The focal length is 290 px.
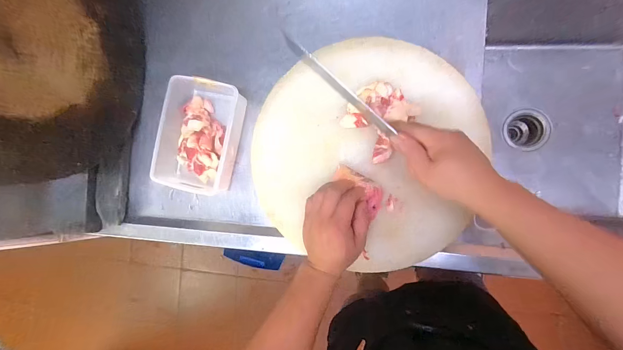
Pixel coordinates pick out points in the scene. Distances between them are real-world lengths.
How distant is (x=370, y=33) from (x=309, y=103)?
0.601ft

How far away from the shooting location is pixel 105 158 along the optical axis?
1.822ft

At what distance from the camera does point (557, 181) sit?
736mm

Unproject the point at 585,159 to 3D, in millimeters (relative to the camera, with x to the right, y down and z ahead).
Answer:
(698, -41, 728)

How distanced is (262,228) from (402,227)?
26.3 cm

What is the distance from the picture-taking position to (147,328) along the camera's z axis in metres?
1.674

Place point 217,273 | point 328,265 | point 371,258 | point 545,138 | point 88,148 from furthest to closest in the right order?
point 217,273 → point 545,138 → point 88,148 → point 371,258 → point 328,265

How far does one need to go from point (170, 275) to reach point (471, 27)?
1.677m

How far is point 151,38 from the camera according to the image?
23.02 inches

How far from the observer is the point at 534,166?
0.746 m

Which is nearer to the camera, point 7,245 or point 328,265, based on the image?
point 328,265

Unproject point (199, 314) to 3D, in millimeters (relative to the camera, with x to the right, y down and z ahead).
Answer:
(-624, 775, 1585)

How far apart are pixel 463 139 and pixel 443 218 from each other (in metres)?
0.150

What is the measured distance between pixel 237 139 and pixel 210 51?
19.5cm

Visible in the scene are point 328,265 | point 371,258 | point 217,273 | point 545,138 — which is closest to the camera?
point 328,265

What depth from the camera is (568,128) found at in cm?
72.9

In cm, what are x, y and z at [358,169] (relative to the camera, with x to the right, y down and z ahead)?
(8.0, -0.9, 48.7)

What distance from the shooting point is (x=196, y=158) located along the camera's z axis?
0.560 meters

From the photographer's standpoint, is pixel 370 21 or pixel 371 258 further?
pixel 370 21

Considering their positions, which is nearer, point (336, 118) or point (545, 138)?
point (336, 118)

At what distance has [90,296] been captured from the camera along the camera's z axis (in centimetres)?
163.8

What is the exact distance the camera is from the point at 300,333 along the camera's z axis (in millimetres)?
362

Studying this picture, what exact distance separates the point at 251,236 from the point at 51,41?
0.444 m
